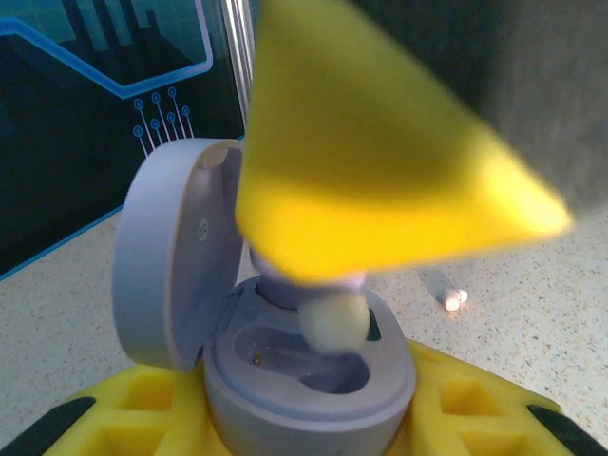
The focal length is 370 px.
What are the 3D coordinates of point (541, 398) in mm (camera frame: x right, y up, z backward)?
(40, -29, -61)

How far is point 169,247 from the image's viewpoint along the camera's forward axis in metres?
0.047

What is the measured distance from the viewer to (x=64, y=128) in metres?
0.506

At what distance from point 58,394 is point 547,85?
1.241 ft

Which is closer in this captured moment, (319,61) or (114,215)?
(319,61)

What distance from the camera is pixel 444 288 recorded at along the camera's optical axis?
14.04 inches

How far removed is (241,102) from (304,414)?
0.814 metres

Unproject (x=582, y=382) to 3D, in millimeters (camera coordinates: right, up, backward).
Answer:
(201, -111, -263)

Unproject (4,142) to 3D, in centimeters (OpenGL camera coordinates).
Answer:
(-36.8, 10.5, -44.9)

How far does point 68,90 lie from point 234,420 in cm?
58.5

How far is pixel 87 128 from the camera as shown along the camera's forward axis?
1.752 ft

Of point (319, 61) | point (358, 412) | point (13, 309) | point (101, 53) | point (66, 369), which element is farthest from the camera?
point (101, 53)

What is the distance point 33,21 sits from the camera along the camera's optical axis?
0.453 metres

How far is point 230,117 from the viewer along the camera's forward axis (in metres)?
0.786

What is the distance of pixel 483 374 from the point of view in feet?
0.223

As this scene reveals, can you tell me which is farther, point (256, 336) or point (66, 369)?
point (66, 369)

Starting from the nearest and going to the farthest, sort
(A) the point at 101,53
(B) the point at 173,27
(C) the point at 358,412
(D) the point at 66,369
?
(C) the point at 358,412
(D) the point at 66,369
(A) the point at 101,53
(B) the point at 173,27

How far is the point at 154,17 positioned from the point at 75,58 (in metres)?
0.156

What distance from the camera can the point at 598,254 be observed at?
373 millimetres

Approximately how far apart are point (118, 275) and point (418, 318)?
31.6 cm

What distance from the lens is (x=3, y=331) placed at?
0.368 meters

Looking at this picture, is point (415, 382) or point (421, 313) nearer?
point (415, 382)

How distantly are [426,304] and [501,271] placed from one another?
9.2 cm
